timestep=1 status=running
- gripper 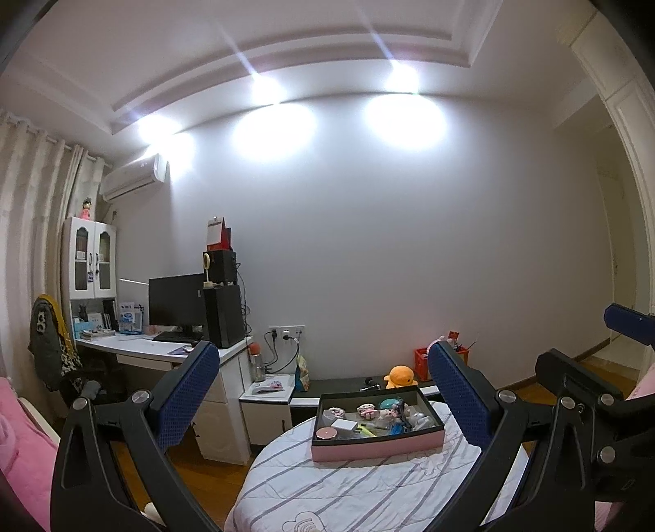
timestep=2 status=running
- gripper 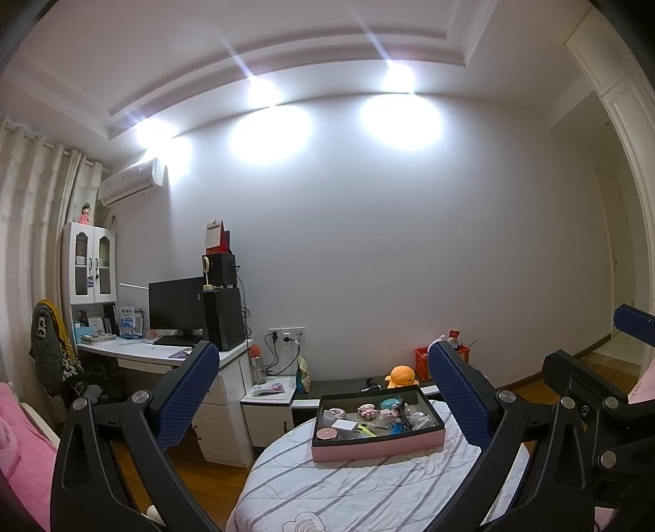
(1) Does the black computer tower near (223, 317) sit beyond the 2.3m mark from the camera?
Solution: no
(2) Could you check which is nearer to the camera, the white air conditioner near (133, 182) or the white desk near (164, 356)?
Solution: white desk
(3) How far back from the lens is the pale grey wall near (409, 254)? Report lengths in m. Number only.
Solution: 1.61
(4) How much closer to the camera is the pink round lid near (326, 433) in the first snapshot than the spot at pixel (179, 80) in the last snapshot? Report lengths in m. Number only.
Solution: 0.80
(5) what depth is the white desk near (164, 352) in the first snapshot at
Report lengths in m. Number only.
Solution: 1.20
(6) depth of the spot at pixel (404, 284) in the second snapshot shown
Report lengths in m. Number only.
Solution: 1.60
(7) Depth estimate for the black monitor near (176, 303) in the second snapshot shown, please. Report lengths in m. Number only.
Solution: 1.55
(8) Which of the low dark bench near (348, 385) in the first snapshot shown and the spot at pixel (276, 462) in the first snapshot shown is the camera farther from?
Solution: low dark bench near (348, 385) in the first snapshot shown
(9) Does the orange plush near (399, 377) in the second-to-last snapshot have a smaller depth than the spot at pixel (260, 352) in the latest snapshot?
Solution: yes
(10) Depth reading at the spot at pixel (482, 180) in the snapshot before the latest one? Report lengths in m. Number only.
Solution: 1.58
